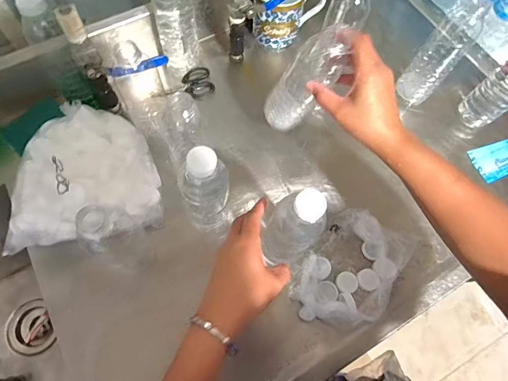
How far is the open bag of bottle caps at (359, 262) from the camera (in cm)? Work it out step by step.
Edges: (375, 216), (303, 321)
Real size ≈ 18.6 cm
Size in pixels = sqrt((375 - 303)^2 + (321 - 216)^2) = 127 px
Focal length ≈ 350 px
Depth = focal length * real size / size in pixels = 350 * 18.6 / 127 = 51.3 cm
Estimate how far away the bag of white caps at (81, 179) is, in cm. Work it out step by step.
Edges: (14, 183), (162, 183)
Real size ≈ 21.7 cm
Size in pixels = 162 - 14 = 148 px
Depth = focal length * real size / size in pixels = 350 * 21.7 / 148 = 51.3 cm
